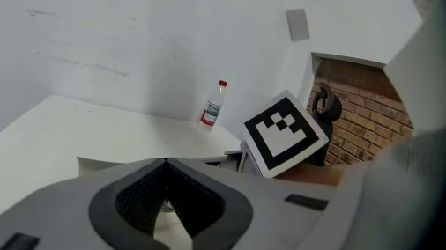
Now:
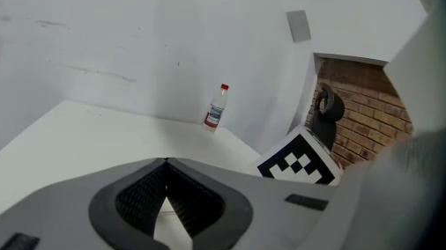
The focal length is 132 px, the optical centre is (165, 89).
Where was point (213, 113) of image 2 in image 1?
[211, 110]
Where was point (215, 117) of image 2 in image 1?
[212, 115]
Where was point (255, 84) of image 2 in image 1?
[252, 81]
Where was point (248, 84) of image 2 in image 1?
[245, 81]
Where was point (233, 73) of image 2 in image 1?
[230, 70]
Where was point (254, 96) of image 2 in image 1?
[251, 94]
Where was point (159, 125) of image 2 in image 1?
[152, 122]
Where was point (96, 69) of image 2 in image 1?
[87, 61]
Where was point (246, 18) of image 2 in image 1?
[245, 13]
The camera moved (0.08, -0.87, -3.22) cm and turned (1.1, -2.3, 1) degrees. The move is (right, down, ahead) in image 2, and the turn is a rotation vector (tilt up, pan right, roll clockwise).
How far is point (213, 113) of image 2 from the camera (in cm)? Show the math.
Same point in image 1: (211, 110)
Lens distortion: small
With the camera's turn undone = (211, 110) rotated by (-1.1, 2.3, -1) degrees = (218, 112)
Shift in x = 218 - 213 = 5 px, too small to triangulate
Depth by eye ≈ 56.0 cm
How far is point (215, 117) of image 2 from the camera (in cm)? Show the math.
Same point in image 1: (212, 115)
Lens distortion: small
With the camera's turn undone = (212, 115) rotated by (-1.1, 2.3, -1) degrees = (219, 117)
Shift in x = 219 - 215 = 4 px, too small to triangulate
Depth by eye ≈ 55.8 cm
